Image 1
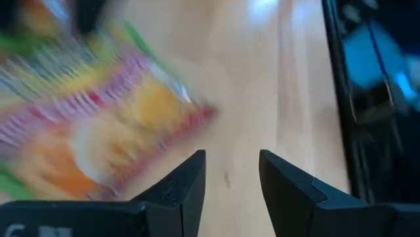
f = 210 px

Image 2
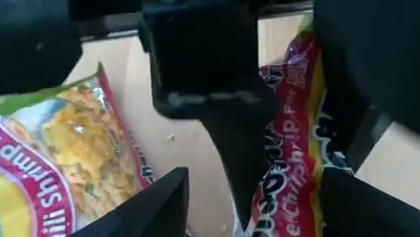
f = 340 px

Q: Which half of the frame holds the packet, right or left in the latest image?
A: left
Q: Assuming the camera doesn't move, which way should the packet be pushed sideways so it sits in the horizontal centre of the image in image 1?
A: right
